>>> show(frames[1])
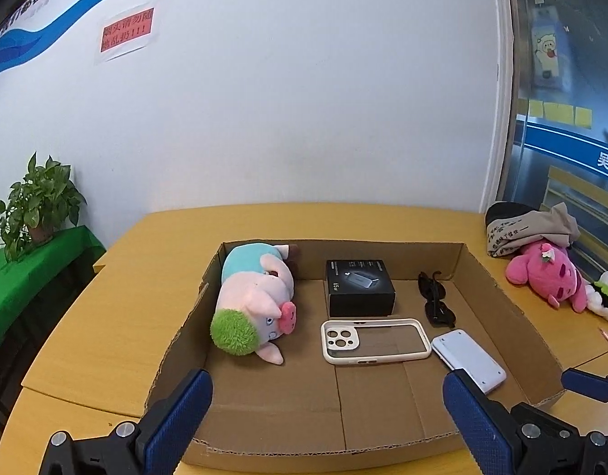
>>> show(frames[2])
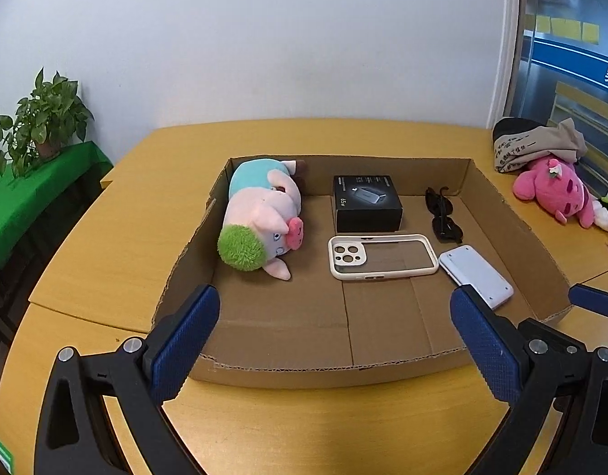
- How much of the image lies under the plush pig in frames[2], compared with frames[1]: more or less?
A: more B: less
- A
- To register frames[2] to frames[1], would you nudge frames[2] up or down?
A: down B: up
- A
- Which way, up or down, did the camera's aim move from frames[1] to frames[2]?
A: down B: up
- A
